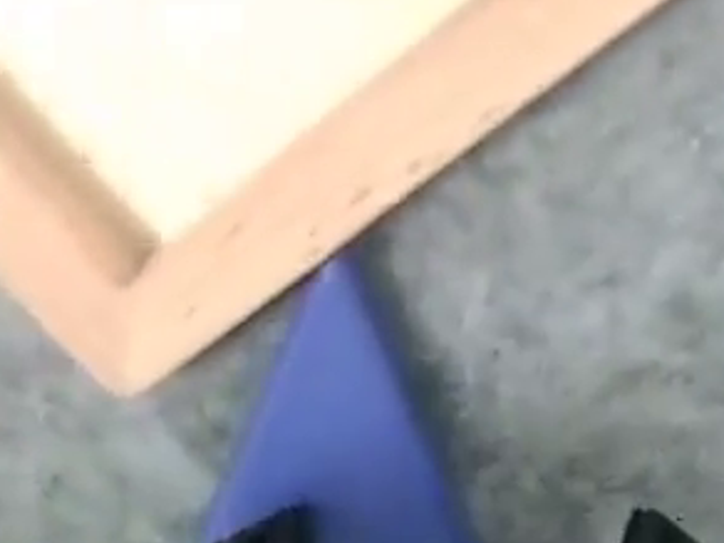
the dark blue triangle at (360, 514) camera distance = 12 cm
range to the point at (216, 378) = 12 cm
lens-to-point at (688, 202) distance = 12 cm
